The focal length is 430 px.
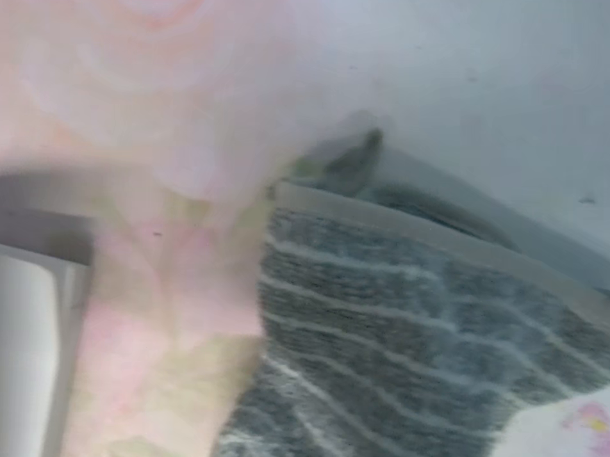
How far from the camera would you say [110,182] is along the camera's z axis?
6.20 inches

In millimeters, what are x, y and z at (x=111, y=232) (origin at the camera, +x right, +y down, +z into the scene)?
(-75, 1, 157)

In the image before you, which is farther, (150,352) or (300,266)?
(150,352)

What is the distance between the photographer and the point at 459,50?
7.22 inches

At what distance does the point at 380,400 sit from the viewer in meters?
0.129

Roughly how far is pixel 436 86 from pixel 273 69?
0.203 ft

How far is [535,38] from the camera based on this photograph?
18.9 cm

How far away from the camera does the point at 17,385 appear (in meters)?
0.148

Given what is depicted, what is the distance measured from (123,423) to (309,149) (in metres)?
0.125

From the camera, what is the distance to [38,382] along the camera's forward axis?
5.88 inches

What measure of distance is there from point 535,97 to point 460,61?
0.032 metres

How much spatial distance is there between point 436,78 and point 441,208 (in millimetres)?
46

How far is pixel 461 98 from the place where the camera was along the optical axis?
7.23 inches

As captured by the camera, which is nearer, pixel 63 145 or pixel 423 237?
pixel 423 237

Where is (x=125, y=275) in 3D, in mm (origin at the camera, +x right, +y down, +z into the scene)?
(-70, 17, 158)

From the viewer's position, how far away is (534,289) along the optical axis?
0.145 meters

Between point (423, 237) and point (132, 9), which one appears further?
point (132, 9)

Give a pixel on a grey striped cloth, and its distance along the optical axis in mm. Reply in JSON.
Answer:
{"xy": [405, 379], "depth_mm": 127}
